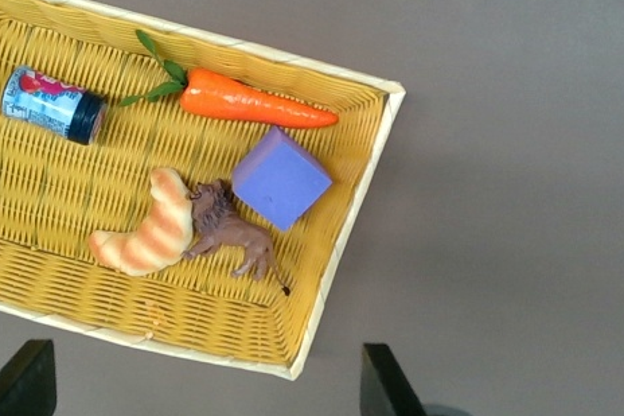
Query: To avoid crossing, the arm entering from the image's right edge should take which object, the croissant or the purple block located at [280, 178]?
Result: the purple block
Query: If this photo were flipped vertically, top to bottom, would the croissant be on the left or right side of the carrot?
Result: left
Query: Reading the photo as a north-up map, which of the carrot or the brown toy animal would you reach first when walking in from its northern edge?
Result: the carrot
